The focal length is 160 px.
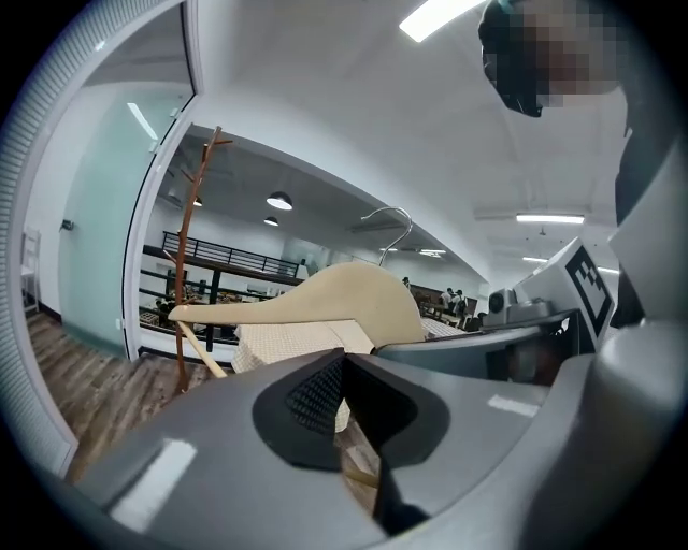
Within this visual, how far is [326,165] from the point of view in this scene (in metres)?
1.602

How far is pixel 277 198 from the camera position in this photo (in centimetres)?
282.5

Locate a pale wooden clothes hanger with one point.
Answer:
(345, 299)

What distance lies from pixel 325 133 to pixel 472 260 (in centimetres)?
499.2

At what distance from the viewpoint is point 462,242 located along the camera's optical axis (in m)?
3.631

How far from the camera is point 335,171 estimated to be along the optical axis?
1.669 meters

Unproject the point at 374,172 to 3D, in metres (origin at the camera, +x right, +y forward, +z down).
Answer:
(0.425, 1.969, -1.336)

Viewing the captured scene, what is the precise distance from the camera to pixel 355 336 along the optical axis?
115.0 cm

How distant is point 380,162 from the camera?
2004 millimetres

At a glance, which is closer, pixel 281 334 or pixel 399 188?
pixel 281 334

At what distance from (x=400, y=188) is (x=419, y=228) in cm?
76.6

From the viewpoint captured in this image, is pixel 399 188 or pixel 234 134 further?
pixel 399 188

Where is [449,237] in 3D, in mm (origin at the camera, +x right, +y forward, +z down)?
(2368, 3188, -744)

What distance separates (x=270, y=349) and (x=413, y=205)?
2.723 metres

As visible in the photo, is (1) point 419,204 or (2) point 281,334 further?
(1) point 419,204

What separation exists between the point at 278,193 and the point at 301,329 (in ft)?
9.084

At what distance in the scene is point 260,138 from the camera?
4.004 ft

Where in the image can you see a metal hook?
[410, 225]

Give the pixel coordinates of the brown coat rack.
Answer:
(184, 231)

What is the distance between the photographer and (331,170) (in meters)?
1.639
